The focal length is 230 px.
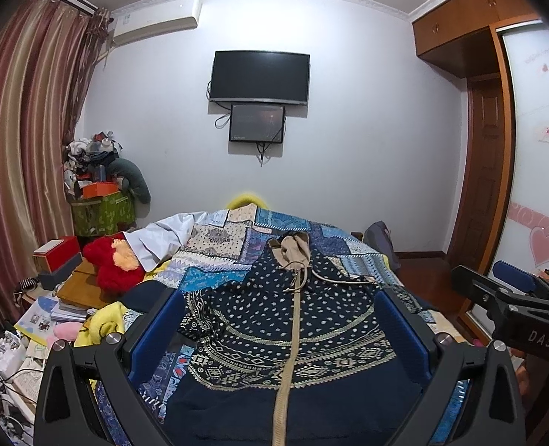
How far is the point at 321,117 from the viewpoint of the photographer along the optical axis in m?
1.61

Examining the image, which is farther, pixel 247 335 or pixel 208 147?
pixel 208 147

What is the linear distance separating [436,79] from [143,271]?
8.802 ft

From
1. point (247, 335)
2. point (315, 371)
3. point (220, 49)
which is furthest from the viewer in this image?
point (220, 49)

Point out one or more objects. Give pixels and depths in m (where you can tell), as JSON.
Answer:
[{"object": "bed", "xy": [219, 246], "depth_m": 0.849}, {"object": "wall-mounted television", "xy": [259, 77], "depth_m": 1.459}, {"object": "wooden wardrobe", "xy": [474, 27]}, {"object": "air conditioner", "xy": [154, 22]}]

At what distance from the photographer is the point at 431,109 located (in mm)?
1562

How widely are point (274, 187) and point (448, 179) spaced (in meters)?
1.75

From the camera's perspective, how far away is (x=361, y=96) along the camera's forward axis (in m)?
1.55

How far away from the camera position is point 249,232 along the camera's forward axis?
949mm

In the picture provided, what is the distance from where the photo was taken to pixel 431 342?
0.06m

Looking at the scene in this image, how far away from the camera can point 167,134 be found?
63.13 inches

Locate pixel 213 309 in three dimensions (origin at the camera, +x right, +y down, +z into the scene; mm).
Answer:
(-161, 226, 552)

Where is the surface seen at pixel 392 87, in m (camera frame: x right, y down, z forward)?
(1.014, -1.181, 1.518)

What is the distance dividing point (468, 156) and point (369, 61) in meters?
1.35

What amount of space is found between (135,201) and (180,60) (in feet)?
4.20

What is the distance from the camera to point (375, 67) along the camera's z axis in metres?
1.47

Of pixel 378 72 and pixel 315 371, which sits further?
pixel 378 72

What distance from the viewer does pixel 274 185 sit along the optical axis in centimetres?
177.3
